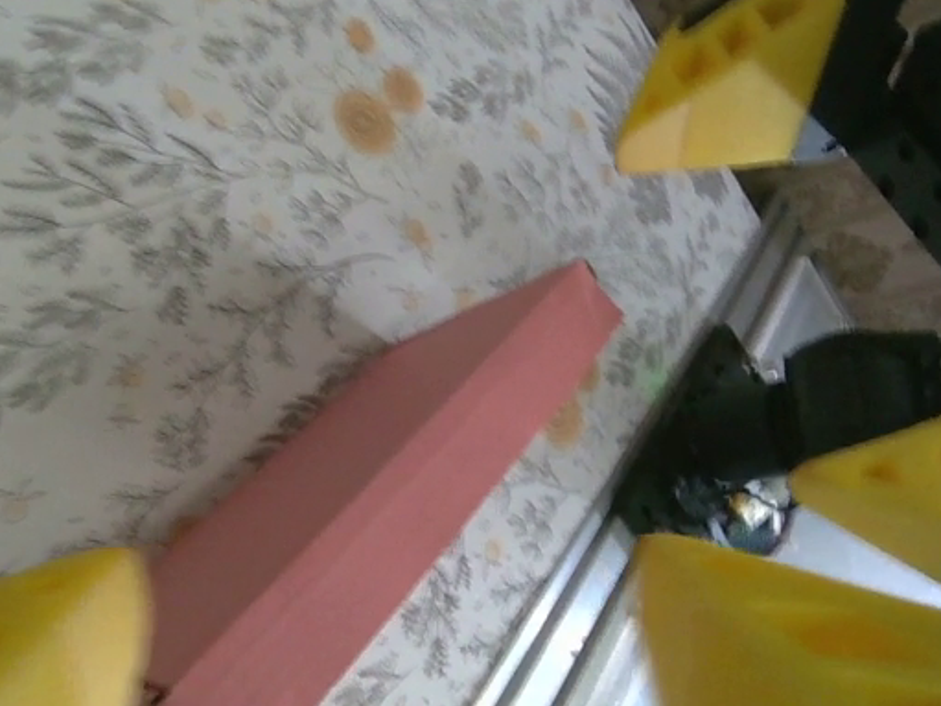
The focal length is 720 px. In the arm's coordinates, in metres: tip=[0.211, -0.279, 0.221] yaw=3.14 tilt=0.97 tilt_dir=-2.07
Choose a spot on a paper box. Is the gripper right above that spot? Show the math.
Paper box: pixel (402, 478)
Where the gripper would land: (53, 580)
Error right in the picture ≈ 0.056 m
Error up in the picture ≈ 0.024 m
Picture right, in the arm's axes = (cos(yaw), sin(yaw)) = (cos(3.14), sin(3.14)) = (-1.000, 0.002)
Picture up, in the arm's axes = (-sin(yaw), cos(yaw)) = (-0.002, -1.000)
Move = error right × picture right + error up × picture up = 0.056 × (-1.000, 0.002) + 0.024 × (-0.002, -1.000) = (-0.056, -0.024) m
Goal = tip + move = (0.211, -0.279) + (-0.056, -0.024) = (0.155, -0.303) m
Distance to move = √((-0.056)² + (-0.024)²) = 0.061 m
Lined up (within 0.02 m)? 0.061 ≥ 0.02, so no
